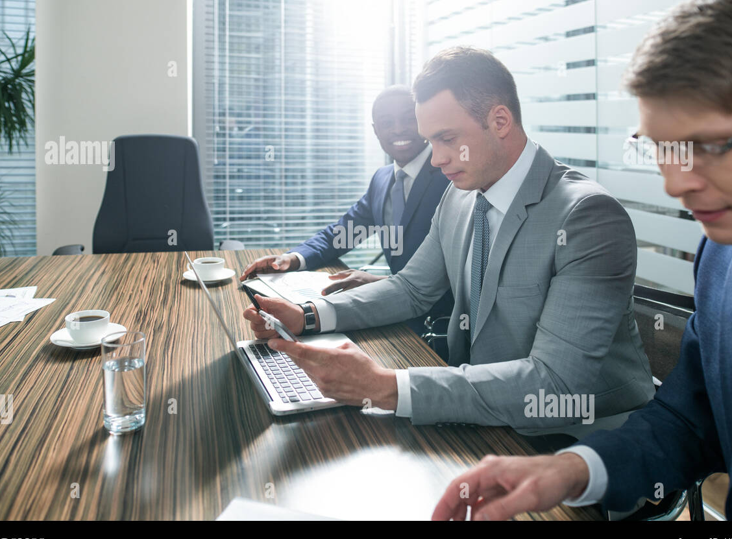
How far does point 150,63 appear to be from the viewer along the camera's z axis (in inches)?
147

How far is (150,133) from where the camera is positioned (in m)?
3.47

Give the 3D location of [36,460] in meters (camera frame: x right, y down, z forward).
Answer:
(-0.47, 0.27, 0.85)

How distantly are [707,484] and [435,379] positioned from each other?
117cm

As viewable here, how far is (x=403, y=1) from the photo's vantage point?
436 centimetres

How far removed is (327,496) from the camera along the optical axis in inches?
29.8

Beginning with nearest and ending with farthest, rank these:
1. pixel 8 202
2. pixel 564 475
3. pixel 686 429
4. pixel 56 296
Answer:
1. pixel 564 475
2. pixel 686 429
3. pixel 56 296
4. pixel 8 202

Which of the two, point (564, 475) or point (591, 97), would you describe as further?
point (591, 97)

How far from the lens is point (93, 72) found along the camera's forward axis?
12.0 feet

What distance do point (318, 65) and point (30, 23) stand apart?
188cm

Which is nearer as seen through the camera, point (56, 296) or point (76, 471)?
point (76, 471)

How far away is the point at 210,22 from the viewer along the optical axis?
3.93 meters

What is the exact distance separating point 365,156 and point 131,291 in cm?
274

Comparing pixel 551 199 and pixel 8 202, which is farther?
pixel 8 202

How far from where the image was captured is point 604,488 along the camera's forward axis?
0.81 m

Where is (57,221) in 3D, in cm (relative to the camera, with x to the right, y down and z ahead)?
(-195, -30, 375)

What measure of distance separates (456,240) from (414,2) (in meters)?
3.35

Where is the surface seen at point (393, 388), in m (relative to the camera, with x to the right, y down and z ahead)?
(0.05, 0.20, 0.98)

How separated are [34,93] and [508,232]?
3444 mm

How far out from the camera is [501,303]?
1.37 metres

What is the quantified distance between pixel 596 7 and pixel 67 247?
2575 mm

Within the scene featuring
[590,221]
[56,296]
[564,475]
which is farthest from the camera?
[56,296]

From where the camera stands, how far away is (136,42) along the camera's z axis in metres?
3.70
